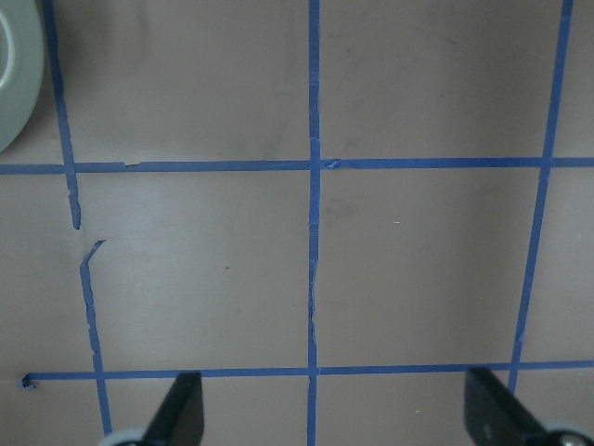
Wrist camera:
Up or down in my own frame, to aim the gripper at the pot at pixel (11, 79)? Up.
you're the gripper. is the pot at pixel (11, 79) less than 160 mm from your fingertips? No.
